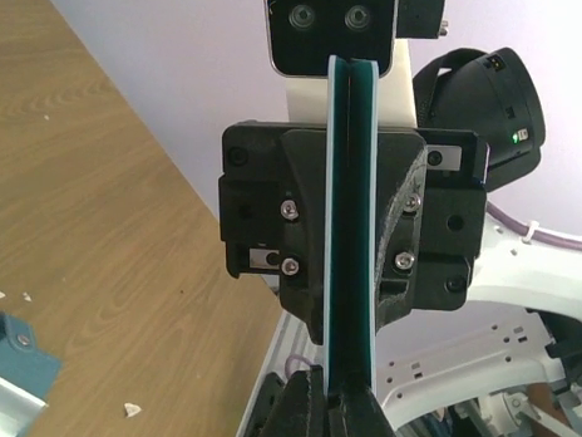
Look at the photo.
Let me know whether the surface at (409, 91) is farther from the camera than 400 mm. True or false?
false
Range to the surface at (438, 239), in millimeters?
190 mm
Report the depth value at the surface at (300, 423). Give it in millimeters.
70 mm
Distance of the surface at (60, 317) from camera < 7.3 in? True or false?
false
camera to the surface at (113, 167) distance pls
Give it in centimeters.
59.9 cm
